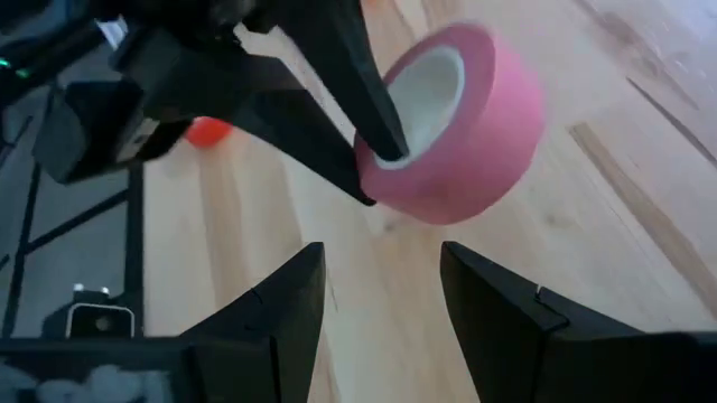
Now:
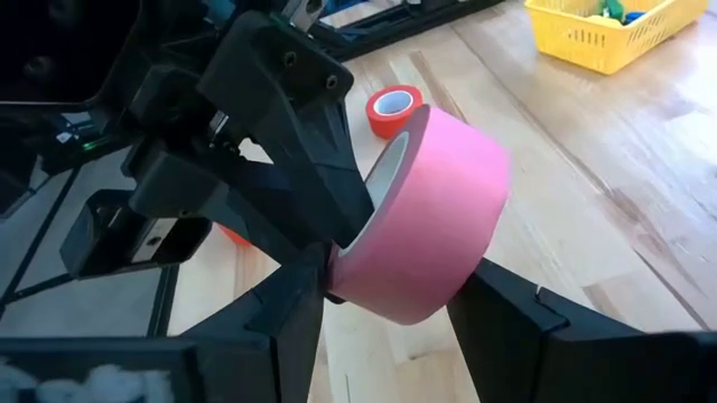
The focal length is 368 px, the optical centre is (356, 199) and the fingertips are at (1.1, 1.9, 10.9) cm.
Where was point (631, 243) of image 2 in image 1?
[623, 70]
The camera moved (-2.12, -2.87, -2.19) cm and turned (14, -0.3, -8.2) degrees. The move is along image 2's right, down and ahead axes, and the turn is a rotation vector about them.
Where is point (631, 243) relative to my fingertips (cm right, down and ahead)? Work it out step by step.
Same point in image 1: (623, 70)
Lens distortion: small
With the camera's turn undone = (623, 70) rotated by (-14, 0.3, 8.2) degrees = (624, 201)
Parallax in y = 201 - 243 = -42 px
Pixels from centre = 201 - 199 = 2 px
Depth = (focal length * move down - pixels from centre * move ahead) / parallax = (368 * (-2.87) - 2 * (-2.19)) / (-42) = (-1056.16 - (-4.38)) / (-42) = -1051.78 / (-42) = 25.0 cm
Right of the camera ≈ 18.9 cm
Down from the camera ≈ 3.0 cm
From the fingertips = (right, down, depth) - fingertips = (18.9, 3.0, 25.0) - (1.1, 1.9, 10.9) = (17.8, 1.1, 14.1) cm
Would closing now pinch that exact spot? no
